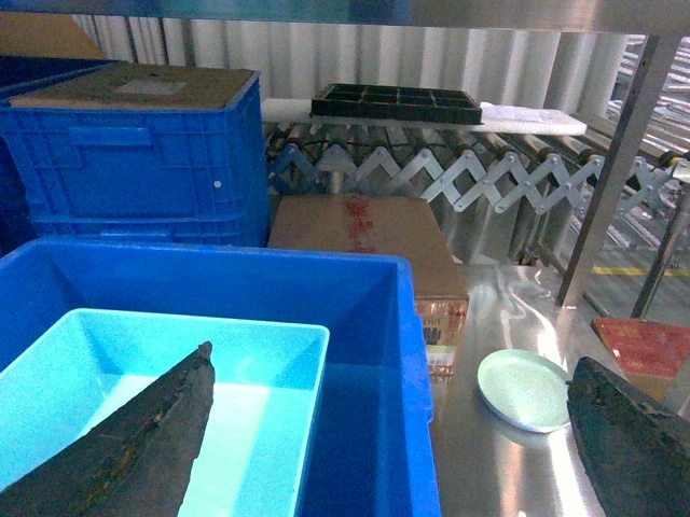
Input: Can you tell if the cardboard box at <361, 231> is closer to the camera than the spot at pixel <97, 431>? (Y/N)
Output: N
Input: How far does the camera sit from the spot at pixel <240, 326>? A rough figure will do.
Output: 0.50 m
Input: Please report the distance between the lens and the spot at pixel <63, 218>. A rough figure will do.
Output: 0.65 m
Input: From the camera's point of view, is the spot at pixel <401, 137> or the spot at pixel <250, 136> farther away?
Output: the spot at pixel <401, 137>
